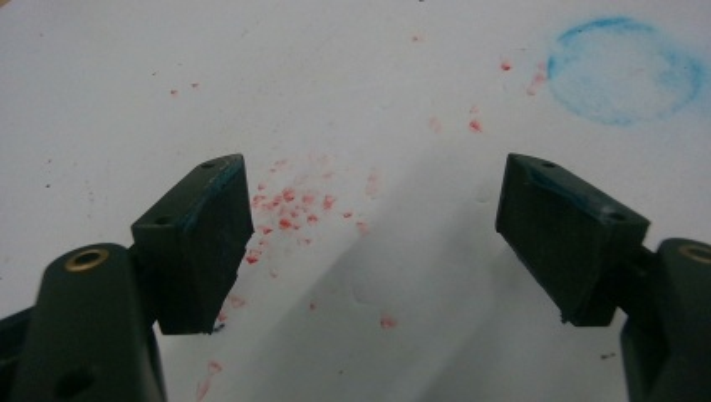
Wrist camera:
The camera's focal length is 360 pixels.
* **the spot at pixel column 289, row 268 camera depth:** 125 millimeters
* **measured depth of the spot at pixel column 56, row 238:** 158 millimeters
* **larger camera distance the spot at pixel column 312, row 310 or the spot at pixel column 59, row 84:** the spot at pixel column 59, row 84
